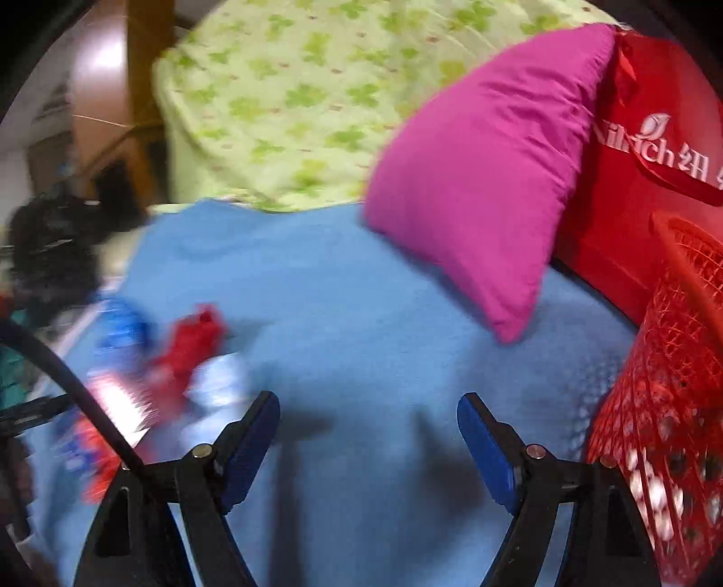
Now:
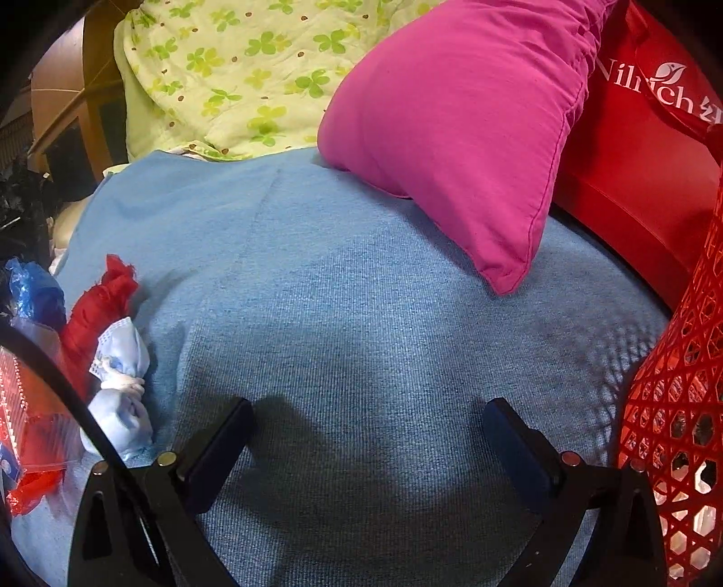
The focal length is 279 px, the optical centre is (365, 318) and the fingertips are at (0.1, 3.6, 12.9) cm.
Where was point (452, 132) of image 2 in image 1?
[468, 214]
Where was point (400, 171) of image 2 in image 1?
[430, 242]
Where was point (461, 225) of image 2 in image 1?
[475, 291]
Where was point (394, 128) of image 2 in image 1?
[426, 209]
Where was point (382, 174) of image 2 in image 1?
[416, 243]
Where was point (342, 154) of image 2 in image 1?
[384, 221]
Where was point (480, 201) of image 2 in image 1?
[489, 273]
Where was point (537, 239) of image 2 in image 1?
[533, 300]
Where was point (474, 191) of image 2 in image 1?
[485, 267]
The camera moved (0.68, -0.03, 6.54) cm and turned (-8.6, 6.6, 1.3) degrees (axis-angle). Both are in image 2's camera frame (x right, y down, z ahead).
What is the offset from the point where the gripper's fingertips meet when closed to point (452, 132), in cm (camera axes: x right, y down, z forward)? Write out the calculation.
Same point in image 1: (468, 214)
Lens distortion: too large to triangulate
Estimated depth ≈ 13.7 cm
Right of the camera ≈ 5.3 cm
Down from the camera ≈ -11.4 cm
From the fingertips = (right, down, depth) − fingertips = (5.3, -11.4, 13.7) − (0.1, 3.6, 12.9) = (5.2, -15.0, 0.8) cm
Would the fingertips close on that exact spot? no
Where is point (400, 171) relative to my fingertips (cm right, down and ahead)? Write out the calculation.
Same point in image 1: (430, 242)
Lens distortion: too large to triangulate
Estimated depth ≈ 18.5 cm
Right of the camera ≈ 2.6 cm
Down from the camera ≈ -10.9 cm
From the fingertips = (right, down, depth) − fingertips = (2.6, -10.9, 18.5) − (0.1, 3.6, 12.9) = (2.5, -14.5, 5.6) cm
Would the fingertips close on that exact spot? no
